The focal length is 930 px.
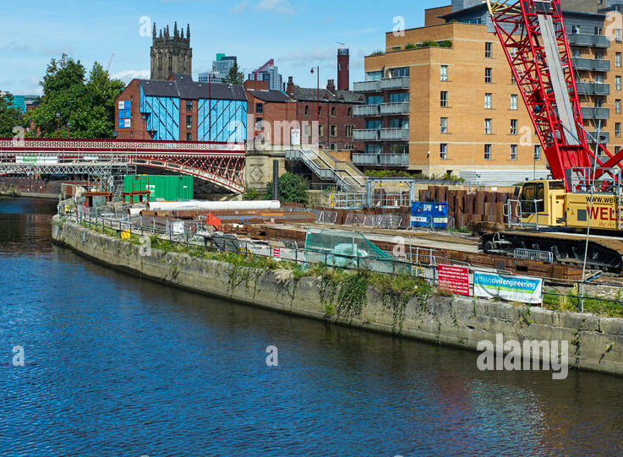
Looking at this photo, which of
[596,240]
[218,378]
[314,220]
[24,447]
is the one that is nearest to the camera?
[24,447]

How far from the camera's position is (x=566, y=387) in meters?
27.2

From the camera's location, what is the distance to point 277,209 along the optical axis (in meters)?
68.5

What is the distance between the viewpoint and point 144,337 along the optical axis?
114ft

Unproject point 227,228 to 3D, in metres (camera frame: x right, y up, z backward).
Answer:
(-4.70, 0.00, -51.99)

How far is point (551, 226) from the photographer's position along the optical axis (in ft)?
131

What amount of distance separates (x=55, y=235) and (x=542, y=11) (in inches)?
1561

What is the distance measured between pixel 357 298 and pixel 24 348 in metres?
12.5

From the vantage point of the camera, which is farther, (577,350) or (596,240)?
(596,240)

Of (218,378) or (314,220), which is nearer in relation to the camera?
(218,378)

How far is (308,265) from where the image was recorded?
130 ft

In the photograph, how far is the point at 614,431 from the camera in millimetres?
23567

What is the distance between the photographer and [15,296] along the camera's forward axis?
43.1 m

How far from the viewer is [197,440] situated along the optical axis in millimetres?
22694

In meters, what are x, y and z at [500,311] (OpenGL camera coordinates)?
(6.12, -2.68, -30.66)

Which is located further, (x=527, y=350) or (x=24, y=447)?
(x=527, y=350)

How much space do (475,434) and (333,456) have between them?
12.6 feet

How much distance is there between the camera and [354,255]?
3775 centimetres

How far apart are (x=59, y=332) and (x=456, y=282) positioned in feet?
49.4

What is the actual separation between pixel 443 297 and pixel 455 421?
8765 mm

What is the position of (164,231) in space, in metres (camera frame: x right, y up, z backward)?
(-8.52, -0.15, -53.53)

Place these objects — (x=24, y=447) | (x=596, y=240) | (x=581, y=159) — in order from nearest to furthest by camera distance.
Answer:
1. (x=24, y=447)
2. (x=596, y=240)
3. (x=581, y=159)

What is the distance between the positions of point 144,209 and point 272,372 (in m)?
40.2
